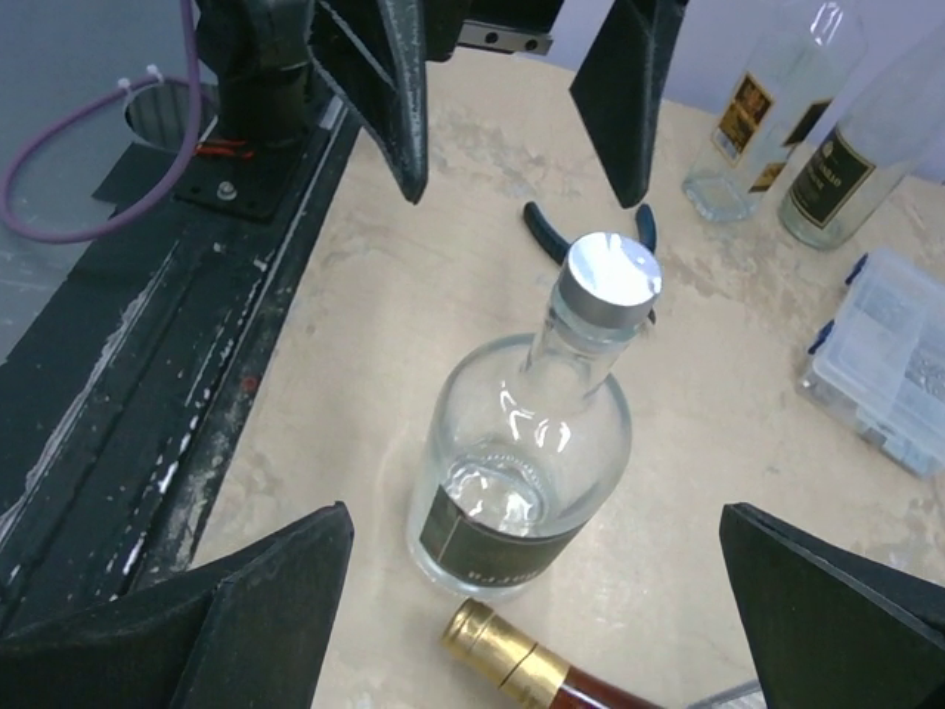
Would the box at (901, 350) mostly fit inside a crop of the image's left half?
No.
Pulling the box at (901, 350) to centre it in the picture: is the trailing edge its right or left side?
Right.
